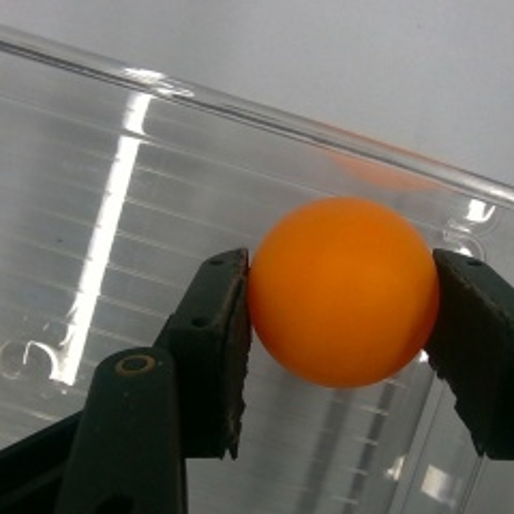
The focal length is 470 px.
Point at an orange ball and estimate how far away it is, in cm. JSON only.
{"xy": [341, 270], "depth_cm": 7.9}
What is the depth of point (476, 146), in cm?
14.6
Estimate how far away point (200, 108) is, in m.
0.143
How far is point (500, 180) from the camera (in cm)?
14.7
